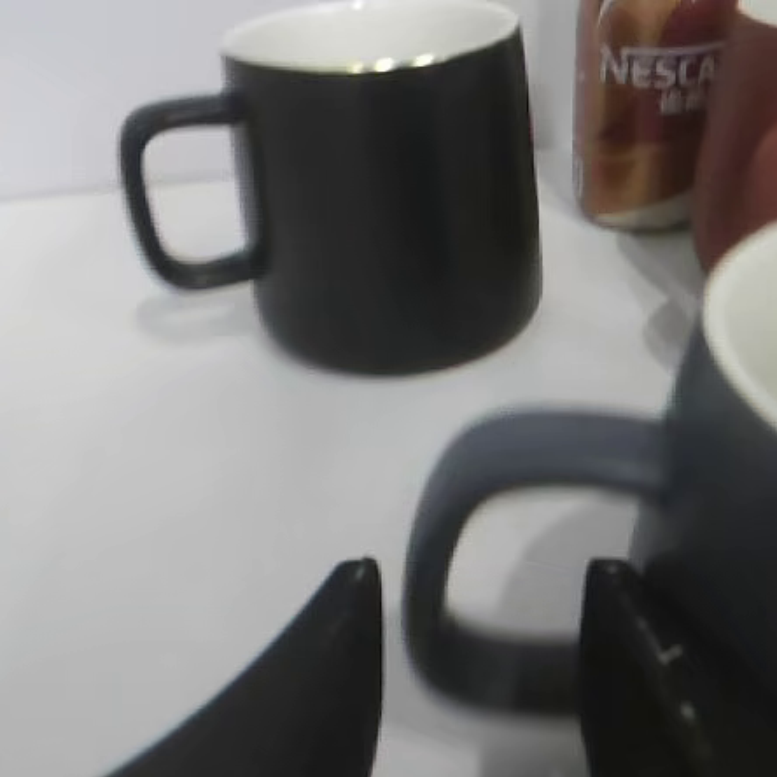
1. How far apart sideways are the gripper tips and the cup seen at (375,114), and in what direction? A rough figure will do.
2 centimetres left
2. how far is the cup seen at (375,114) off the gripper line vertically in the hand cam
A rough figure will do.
6 centimetres up
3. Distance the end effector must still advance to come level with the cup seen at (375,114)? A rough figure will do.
11 centimetres
